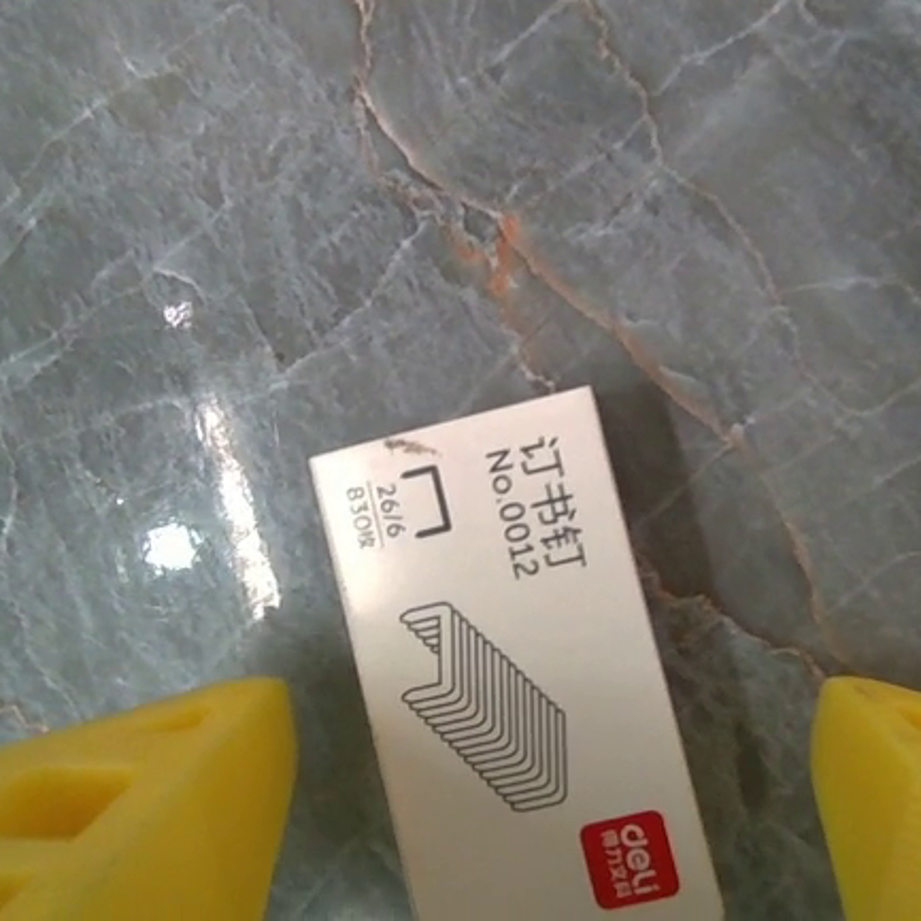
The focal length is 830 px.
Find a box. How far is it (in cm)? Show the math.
Position in the image: (530, 751)
Opposite edges: (372, 722), (655, 652)
Span in pixels = sqrt((655 - 372)^2 + (722 - 652)^2) = 292 px
True span ≈ 3.0 cm
Distance = focal length * true span / span in pixels = 830 * 3.0 / 292 = 8.5 cm
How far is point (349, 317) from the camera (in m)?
0.103
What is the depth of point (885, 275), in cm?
9.7
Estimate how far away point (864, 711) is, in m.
0.081
